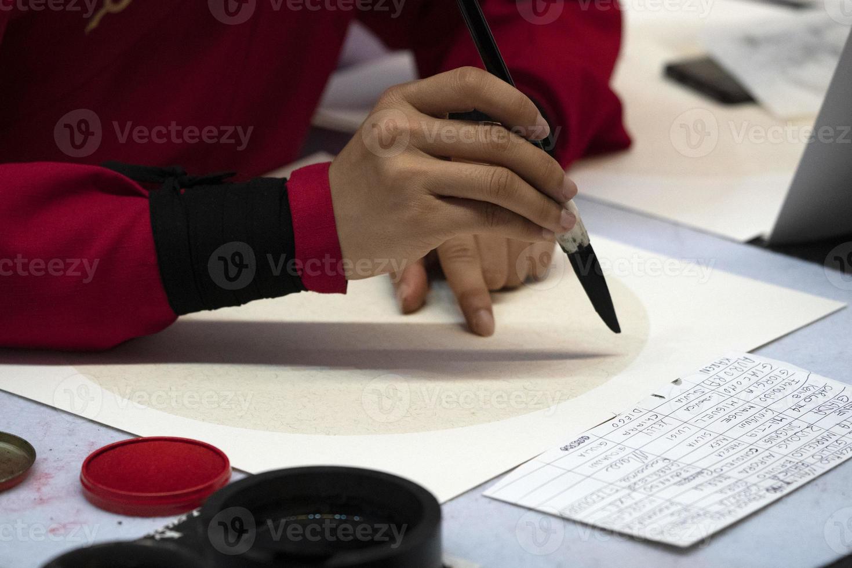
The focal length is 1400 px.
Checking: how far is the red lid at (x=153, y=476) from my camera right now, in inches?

The red lid at (x=153, y=476) appears at a camera distance of 26.1 in.

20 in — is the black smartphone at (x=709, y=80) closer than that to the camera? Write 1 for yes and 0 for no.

0

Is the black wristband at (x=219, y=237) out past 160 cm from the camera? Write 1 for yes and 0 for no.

0

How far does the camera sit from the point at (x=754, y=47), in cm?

Along the camera's viewing axis, the point at (x=754, y=47) is 133.6 cm out.

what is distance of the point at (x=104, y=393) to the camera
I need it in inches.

Looking through the camera, the point at (x=104, y=393) is about 29.4 in away.

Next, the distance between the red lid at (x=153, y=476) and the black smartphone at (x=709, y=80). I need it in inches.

The distance from the red lid at (x=153, y=476) to the black smartphone at (x=709, y=80) is 31.1 in.

